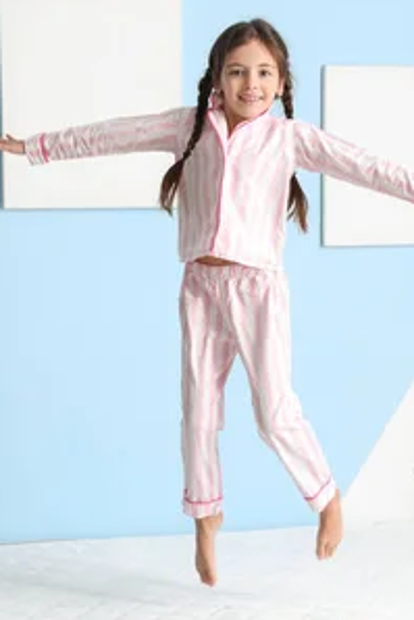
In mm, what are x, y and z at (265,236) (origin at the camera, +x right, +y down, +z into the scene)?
(116, -147, 3652)

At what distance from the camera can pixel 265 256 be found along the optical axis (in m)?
3.65

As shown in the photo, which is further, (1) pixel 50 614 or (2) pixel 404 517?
(2) pixel 404 517

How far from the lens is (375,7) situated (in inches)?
189

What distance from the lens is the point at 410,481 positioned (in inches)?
195

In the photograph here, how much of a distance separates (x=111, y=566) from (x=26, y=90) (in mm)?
1177

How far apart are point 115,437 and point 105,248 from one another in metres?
0.48

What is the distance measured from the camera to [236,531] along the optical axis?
4.77 meters

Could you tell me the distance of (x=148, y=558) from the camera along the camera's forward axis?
14.3ft

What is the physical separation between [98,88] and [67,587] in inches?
50.0

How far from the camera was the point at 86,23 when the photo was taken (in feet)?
14.9

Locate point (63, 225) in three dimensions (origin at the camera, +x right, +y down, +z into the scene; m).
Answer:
(-0.36, -0.21, 4.58)

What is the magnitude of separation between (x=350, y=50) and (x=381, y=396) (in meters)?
0.92

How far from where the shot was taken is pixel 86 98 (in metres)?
4.55

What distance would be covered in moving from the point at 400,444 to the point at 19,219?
121cm

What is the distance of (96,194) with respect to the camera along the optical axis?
4581mm

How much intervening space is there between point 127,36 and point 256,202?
3.54 feet

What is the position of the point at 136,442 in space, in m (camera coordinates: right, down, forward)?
(-0.18, 0.34, 4.68)

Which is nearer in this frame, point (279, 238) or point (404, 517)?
point (279, 238)

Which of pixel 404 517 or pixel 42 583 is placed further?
pixel 404 517

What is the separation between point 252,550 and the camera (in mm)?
4452
